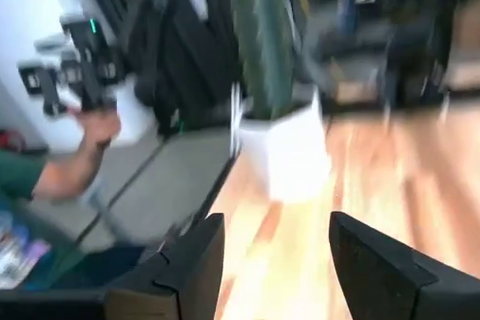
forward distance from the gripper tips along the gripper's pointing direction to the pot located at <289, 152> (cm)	33.9
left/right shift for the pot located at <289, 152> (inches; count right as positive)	1.7
